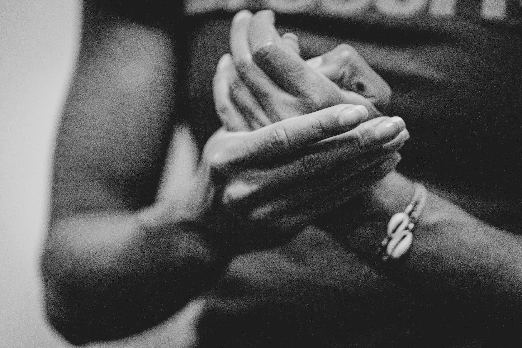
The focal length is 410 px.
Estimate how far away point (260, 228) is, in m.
0.26
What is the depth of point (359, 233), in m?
0.27
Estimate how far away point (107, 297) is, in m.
0.29
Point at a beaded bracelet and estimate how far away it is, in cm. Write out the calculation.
Position in the image: (402, 227)
Opposite edges: (383, 261), (424, 187)
Size in pixels = √((424 - 383)² + (261 - 187)²) = 85 px
Real size ≈ 5.3 cm
Distance from the camera = focal length × real size / size in pixels = 410 × 5.3 / 85 = 25.6 cm
